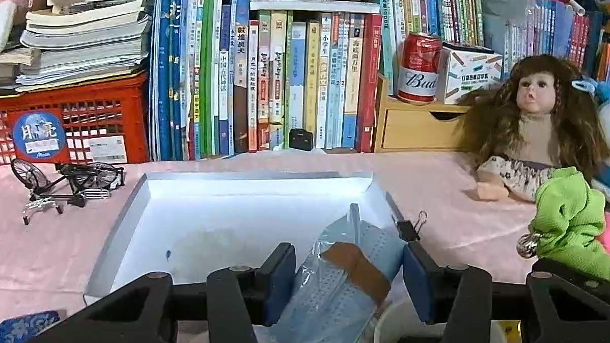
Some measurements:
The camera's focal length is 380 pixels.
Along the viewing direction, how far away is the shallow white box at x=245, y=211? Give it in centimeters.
43.5 centimeters
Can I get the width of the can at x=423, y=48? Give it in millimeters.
65 millimeters
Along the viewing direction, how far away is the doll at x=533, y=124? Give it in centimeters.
54.1 centimeters
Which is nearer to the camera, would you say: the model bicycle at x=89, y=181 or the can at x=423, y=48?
the model bicycle
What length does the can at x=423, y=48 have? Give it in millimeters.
116 millimeters
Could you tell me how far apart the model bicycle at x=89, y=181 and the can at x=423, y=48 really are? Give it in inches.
21.2 inches
